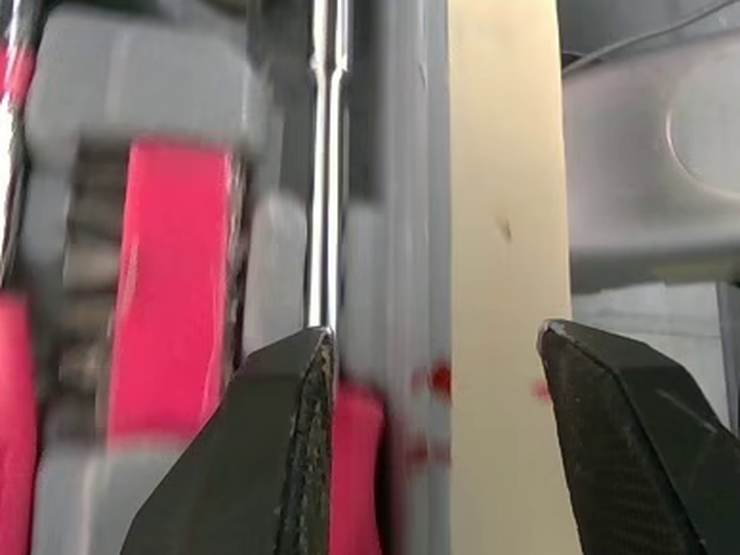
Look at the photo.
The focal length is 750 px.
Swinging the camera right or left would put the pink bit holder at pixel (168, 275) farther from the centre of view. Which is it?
Right.

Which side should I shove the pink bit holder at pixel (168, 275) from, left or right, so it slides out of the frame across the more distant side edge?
Left.

